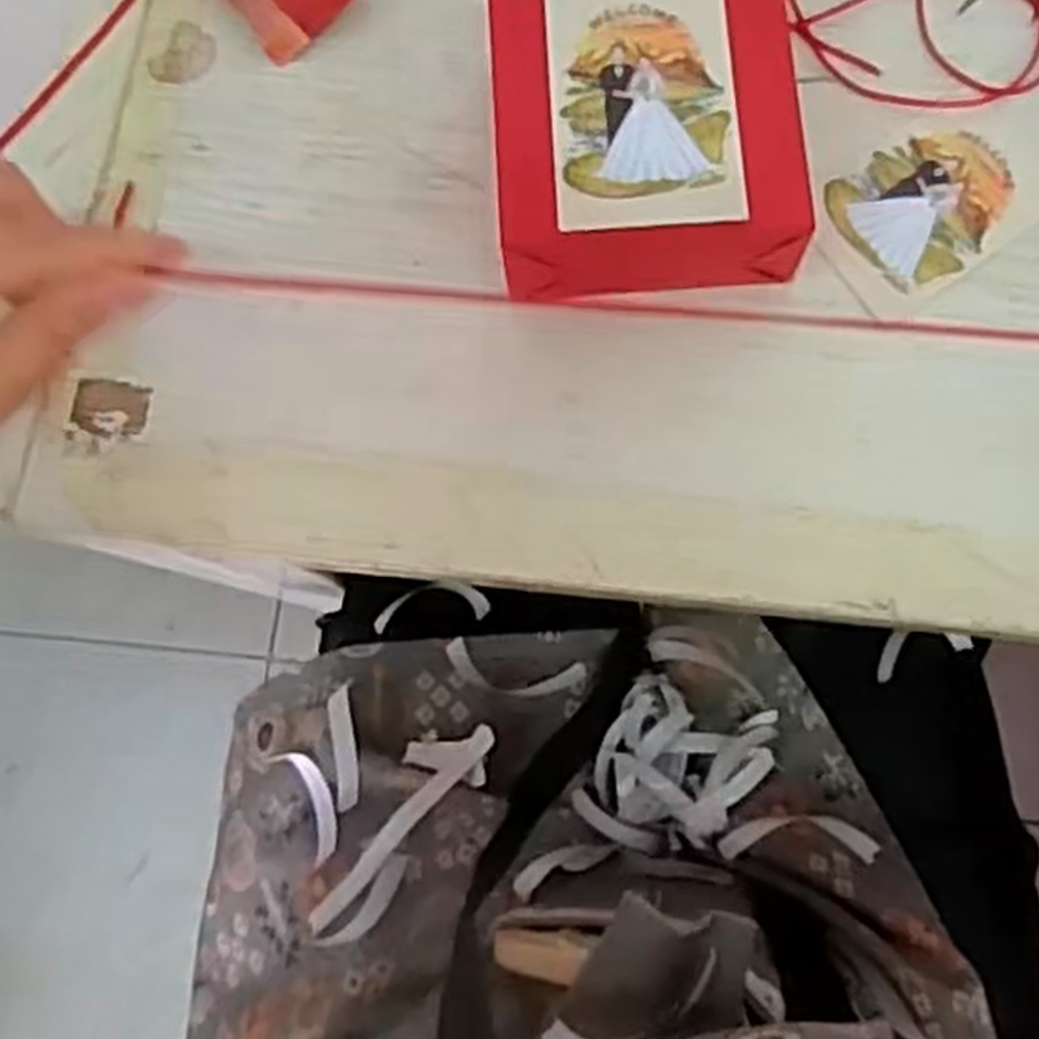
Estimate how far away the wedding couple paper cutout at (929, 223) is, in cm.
40.5
